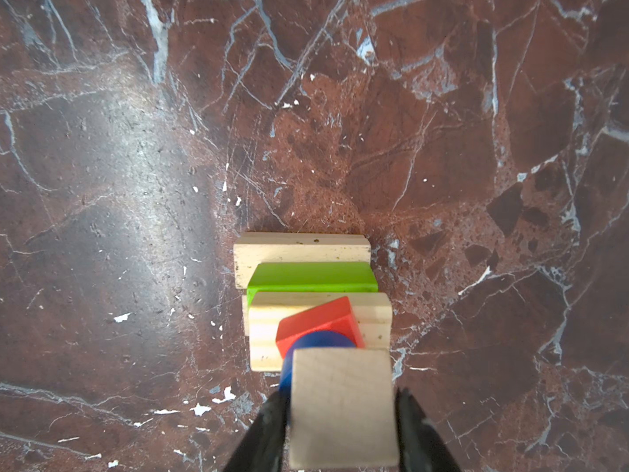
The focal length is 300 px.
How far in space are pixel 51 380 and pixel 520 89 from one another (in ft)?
1.163

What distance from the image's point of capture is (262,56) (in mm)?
166

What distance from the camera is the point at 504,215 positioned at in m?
0.187

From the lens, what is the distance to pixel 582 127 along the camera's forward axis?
6.76 inches

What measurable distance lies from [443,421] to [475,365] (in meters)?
0.052

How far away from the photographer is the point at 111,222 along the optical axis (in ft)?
0.630

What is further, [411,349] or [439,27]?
[411,349]

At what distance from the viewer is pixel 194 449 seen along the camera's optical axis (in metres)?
0.237

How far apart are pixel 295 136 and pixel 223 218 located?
0.213 feet

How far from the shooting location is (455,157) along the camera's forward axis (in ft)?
0.584

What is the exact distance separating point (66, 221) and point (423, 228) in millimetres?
221

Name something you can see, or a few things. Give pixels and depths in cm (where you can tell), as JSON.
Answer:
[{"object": "natural-wood block", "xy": [342, 405], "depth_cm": 8.6}, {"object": "blue disc", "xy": [317, 340]}, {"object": "base planks", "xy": [298, 247], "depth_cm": 16.4}, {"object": "lime-green brick", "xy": [312, 275], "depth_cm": 14.8}]

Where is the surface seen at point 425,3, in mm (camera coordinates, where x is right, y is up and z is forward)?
(61, 119, 158)

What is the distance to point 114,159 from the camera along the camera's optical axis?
18.2 cm

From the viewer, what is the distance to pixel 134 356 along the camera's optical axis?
0.216 meters

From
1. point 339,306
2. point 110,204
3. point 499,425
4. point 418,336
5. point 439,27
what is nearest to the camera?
point 339,306

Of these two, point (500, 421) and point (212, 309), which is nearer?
point (212, 309)

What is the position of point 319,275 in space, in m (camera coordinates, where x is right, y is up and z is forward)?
(0.003, -0.018, 0.148)
